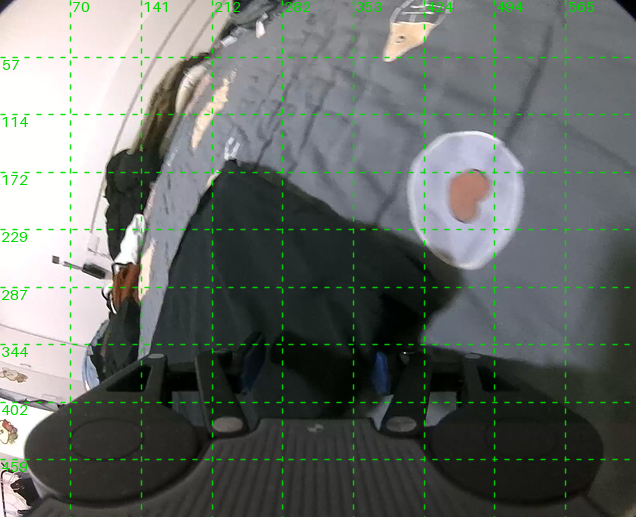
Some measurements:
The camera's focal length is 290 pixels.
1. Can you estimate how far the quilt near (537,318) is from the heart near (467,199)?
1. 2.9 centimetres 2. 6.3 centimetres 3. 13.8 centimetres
2.
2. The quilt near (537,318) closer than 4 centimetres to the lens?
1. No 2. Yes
1.
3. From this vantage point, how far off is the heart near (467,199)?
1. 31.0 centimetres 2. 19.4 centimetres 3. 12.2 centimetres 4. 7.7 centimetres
3.
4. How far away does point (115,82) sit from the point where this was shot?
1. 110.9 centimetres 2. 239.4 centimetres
1.
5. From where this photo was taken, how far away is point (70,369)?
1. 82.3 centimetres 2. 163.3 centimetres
2.
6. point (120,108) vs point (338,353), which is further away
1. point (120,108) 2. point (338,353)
1.
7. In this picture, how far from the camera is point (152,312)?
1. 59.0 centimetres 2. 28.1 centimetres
1.
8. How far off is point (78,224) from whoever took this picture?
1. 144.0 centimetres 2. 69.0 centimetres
1.
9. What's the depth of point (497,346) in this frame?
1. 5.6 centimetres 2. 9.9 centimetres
2.
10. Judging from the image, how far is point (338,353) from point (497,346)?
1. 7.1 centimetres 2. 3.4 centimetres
1.
